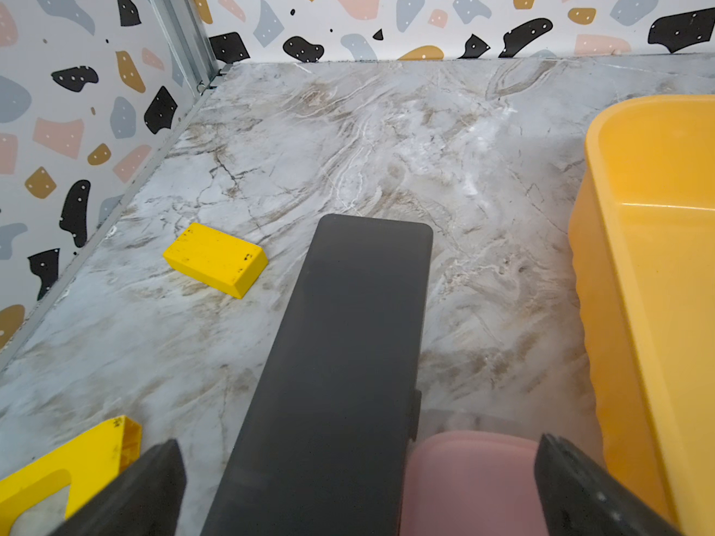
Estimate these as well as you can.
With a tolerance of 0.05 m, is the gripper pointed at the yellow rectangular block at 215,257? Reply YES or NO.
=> NO
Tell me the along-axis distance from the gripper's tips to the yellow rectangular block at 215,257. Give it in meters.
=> ~0.138 m
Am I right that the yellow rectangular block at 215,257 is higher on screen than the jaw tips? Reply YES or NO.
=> YES
